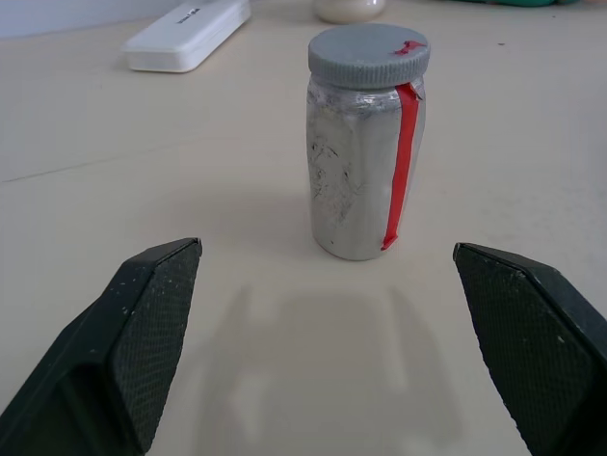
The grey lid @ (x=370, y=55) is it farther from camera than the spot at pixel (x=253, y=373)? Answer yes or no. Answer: No.
